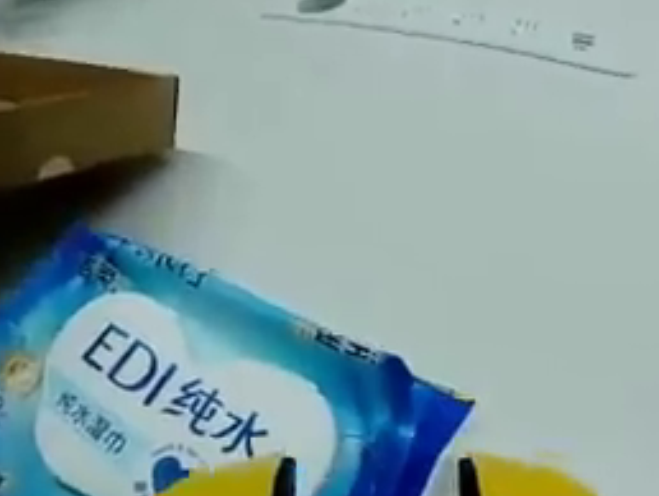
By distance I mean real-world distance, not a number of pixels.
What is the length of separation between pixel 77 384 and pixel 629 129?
289 mm

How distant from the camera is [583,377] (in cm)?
17.5

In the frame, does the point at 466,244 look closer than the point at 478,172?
Yes

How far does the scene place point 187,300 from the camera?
18.6 centimetres

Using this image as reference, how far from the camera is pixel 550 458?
15.9cm

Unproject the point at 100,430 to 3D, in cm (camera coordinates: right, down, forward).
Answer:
(-7.4, 5.9, 15.6)

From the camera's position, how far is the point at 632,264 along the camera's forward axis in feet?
0.662

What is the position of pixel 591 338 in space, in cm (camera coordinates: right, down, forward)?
(9.8, 3.5, 18.4)

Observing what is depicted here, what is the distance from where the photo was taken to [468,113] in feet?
0.939

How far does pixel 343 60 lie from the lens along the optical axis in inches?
13.60

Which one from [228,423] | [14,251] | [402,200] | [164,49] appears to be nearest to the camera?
[228,423]

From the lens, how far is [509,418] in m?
0.172

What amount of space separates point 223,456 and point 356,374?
4.7cm

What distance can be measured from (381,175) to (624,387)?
0.498ft

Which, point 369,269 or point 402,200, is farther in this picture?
point 402,200

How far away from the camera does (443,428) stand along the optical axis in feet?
0.459

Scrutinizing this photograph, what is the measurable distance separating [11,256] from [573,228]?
0.296 metres

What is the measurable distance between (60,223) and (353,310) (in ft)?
0.599

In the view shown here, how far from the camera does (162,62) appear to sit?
393 mm

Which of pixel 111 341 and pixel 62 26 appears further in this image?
pixel 62 26

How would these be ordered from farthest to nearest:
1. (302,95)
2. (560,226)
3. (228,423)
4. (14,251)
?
(302,95), (14,251), (560,226), (228,423)

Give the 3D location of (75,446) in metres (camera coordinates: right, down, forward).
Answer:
(-0.083, 0.064, 0.153)

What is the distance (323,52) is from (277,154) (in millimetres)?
112
